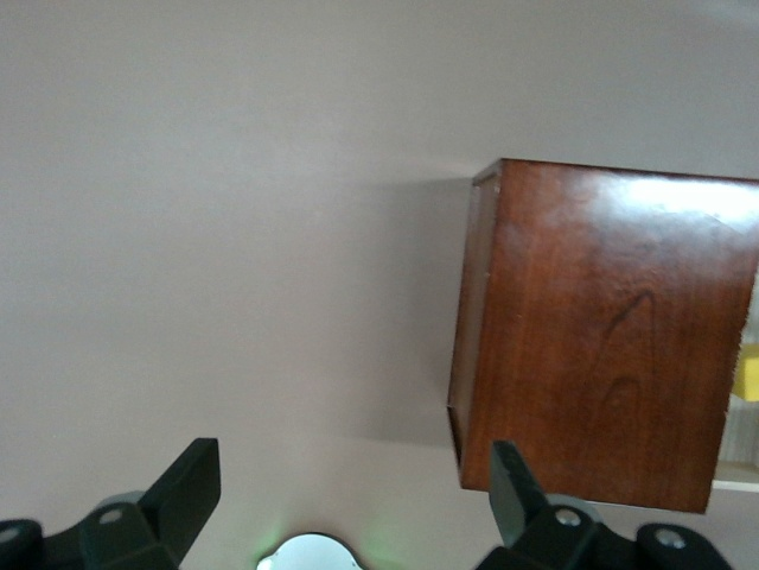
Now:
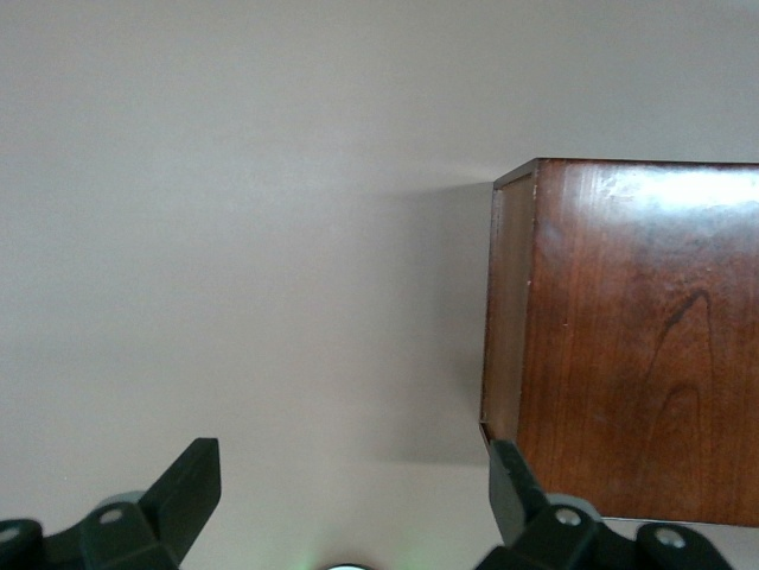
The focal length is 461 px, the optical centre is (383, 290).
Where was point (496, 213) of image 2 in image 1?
[472, 208]
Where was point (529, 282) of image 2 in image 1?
[488, 274]
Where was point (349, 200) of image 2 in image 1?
[334, 187]
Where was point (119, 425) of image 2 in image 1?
[106, 390]
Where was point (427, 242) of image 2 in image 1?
[406, 232]
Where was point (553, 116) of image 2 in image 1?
[533, 118]
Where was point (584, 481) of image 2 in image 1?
[529, 462]
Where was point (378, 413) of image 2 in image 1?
[352, 392]
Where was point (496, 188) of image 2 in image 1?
[474, 184]
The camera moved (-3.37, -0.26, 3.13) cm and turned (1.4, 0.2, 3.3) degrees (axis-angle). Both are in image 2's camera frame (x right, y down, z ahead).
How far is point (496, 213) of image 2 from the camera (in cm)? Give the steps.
Same point in image 1: (472, 208)
Lens distortion: small
Corrected for the turn = (472, 208) rotated by (-1.4, -0.2, -3.3) degrees = (465, 215)
Disparity in x = 465 - 496 = -31 px
Pixels from centre = 465 - 383 = 82 px
Depth = (focal length · move right - pixels from centre · move ahead) / disparity = (461 · (-3.37) - 82 · 3.13) / (-31) = (-1553.57 - 256.66) / (-31) = -1810.23 / (-31) = 58.4 cm
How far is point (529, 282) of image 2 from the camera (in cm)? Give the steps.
Same point in image 1: (488, 274)
Lens distortion: small
Corrected for the turn = (488, 274) rotated by (-1.4, -0.2, -3.3) degrees = (485, 279)
Disparity in x = 485 - 529 = -44 px
Pixels from centre = 485 - 383 = 102 px
Depth = (focal length · move right - pixels from centre · move ahead) / disparity = (461 · (-3.37) - 102 · 3.13) / (-44) = (-1553.57 - 319.26) / (-44) = -1872.83 / (-44) = 42.6 cm
